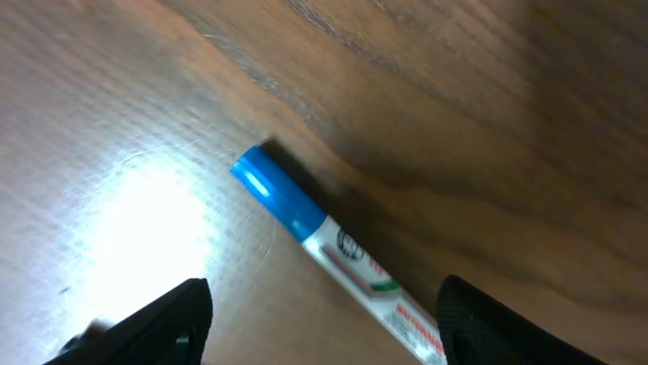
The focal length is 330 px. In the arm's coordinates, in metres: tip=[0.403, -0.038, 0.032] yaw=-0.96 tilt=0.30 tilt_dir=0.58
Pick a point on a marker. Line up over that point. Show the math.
Marker: pixel (340, 257)
Spot straight below the gripper: (320, 265)
Offset right in the image ~ 0.007 m
Offset up in the image ~ 0.003 m
Image right, in the arm's axes = (cos(yaw), sin(yaw)) = (cos(-0.96), sin(-0.96)) = (0.574, -0.819)
Image up, in the arm's axes = (-sin(yaw), cos(yaw)) = (0.819, 0.574)
Move = offset right * image right + offset up * image up = 0.007 * (0.574, -0.819) + 0.003 * (0.819, 0.574) = (0.006, -0.004) m
Target = tip + move = (0.403, -0.038) + (0.006, -0.004) = (0.409, -0.042) m
Length of the move = sqrt(0.006**2 + (-0.004)**2) = 0.007 m
Lined up before moving (within 0.02 m)? 0.007 < 0.02, so yes
